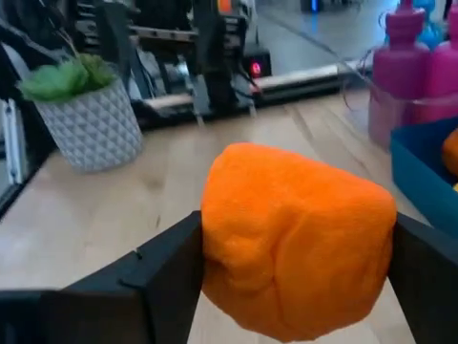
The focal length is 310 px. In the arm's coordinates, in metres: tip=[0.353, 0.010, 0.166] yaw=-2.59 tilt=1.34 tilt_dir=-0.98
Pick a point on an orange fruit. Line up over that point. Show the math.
Orange fruit: at (299, 219)
Going straight down, the gripper lands at: (296, 222)
Error right in the picture ~ 0.001 m
Error up in the picture ~ -0.018 m
Picture right, in the arm's axes = (cos(yaw), sin(yaw)) = (cos(-2.59), sin(-2.59)) = (-0.852, -0.524)
Picture up, in the arm's axes = (-sin(yaw), cos(yaw)) = (0.524, -0.852)
Move = error right * picture right + error up * picture up = 0.001 * (-0.852, -0.524) + (-0.018) * (0.524, -0.852) = (-0.010, 0.015) m
Goal = tip + move = (0.353, 0.010) + (-0.010, 0.015) = (0.343, 0.025) m
Distance to move = sqrt((-0.010)**2 + 0.015**2) = 0.018 m
Already lined up (within 0.02 m)? 0.018 < 0.02, so yes
